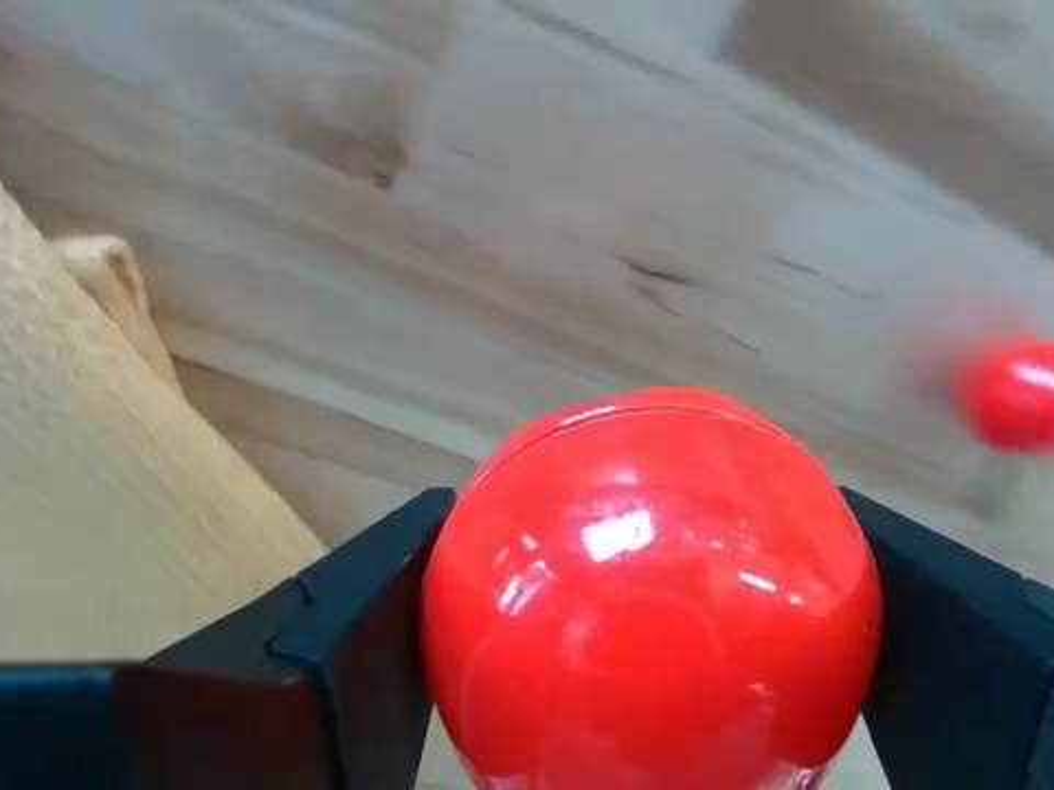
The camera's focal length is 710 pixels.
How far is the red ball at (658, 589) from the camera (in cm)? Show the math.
True span ≈ 5.1 cm
Endpoints: (424, 589), (877, 589)
Span in pixels = 877 − 424 = 453 px
Distance from the camera = focal length × true span ÷ span in pixels = 710 × 5.1 ÷ 453 = 8.0 cm
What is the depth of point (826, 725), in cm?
7.8
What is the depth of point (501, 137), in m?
0.12
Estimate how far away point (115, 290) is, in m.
0.12
